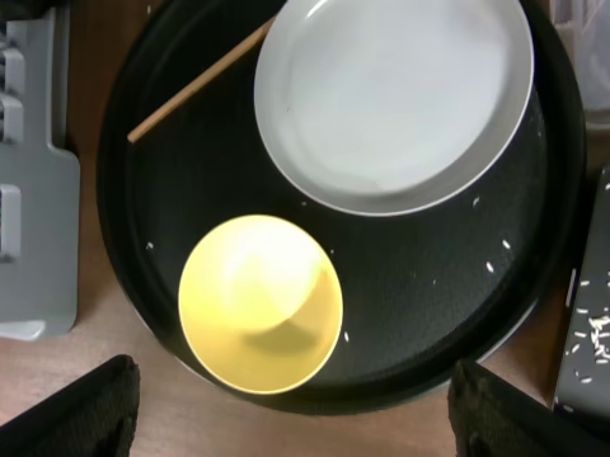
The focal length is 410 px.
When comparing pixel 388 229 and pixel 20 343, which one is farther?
pixel 20 343

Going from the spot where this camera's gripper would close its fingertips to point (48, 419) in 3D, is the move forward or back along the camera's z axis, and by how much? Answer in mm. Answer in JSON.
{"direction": "back", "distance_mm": 32}

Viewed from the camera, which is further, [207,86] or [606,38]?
[207,86]

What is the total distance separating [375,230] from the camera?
0.991ft

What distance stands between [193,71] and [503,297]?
29.7 centimetres

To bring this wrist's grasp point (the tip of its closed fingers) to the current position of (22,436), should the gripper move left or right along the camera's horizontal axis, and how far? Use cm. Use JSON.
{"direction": "left", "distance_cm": 3.7}

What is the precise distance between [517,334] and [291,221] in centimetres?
17.6

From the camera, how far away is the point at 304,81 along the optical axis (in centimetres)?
31.6

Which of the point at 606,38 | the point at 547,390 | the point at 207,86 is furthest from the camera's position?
the point at 207,86

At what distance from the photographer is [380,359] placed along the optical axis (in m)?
0.30

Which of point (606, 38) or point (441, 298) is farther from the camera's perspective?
point (441, 298)

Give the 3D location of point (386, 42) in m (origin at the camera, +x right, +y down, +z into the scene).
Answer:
(0.059, -0.135, 0.299)

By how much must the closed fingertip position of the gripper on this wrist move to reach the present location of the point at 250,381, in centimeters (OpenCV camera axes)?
(-3.4, 7.2, 19.2)

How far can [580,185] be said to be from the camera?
0.831 ft

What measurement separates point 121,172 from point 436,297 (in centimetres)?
28.3

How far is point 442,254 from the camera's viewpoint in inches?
11.35

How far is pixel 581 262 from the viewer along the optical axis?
0.877 ft

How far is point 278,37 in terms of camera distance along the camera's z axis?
0.30 meters

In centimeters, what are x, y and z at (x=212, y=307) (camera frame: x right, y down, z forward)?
(-7.1, 6.1, 31.4)

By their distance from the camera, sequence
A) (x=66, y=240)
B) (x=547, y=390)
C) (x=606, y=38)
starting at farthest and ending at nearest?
(x=66, y=240), (x=547, y=390), (x=606, y=38)

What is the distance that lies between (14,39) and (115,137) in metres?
0.11

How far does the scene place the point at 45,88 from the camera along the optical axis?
0.35 metres

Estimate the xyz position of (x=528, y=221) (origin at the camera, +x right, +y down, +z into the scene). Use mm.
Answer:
(146, -5, 273)

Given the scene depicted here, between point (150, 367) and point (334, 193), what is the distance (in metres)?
0.23

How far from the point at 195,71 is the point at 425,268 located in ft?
0.81

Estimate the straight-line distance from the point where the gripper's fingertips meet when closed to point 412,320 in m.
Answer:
0.22

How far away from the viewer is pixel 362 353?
0.993ft
